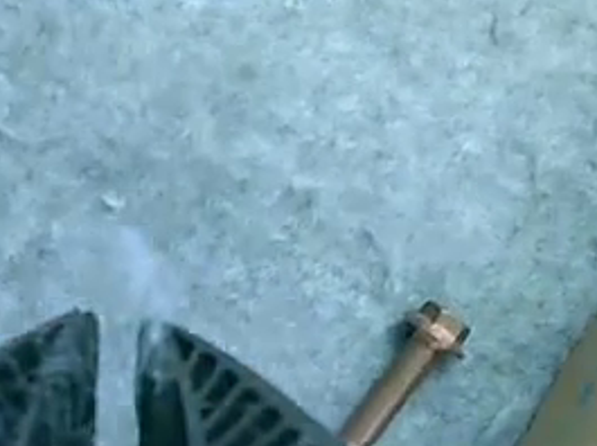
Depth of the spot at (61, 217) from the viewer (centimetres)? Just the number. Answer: 30.2
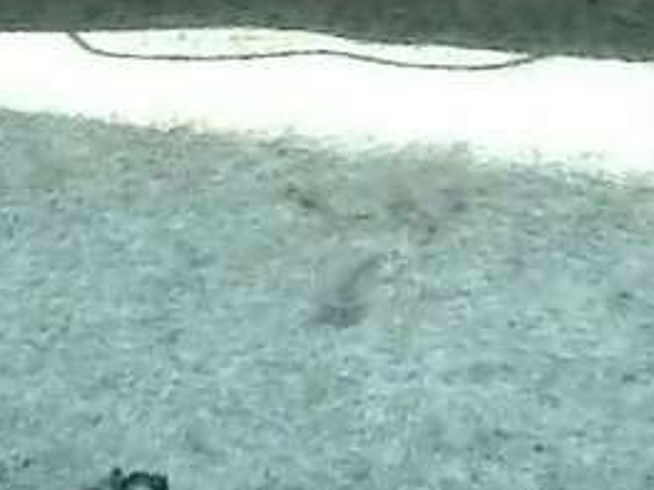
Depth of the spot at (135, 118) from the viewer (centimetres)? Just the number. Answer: 35.3
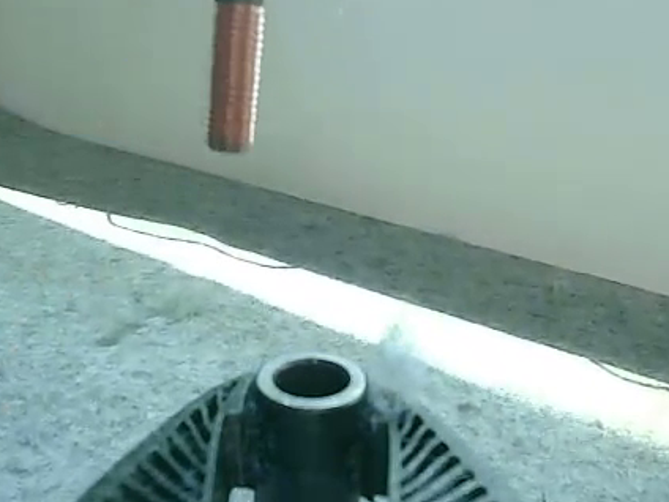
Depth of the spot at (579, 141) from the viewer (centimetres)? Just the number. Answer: 45.1
